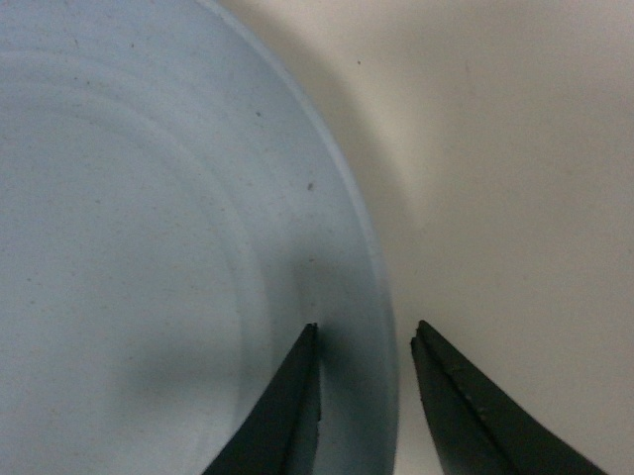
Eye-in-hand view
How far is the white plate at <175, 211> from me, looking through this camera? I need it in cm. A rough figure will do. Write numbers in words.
Eleven centimetres.
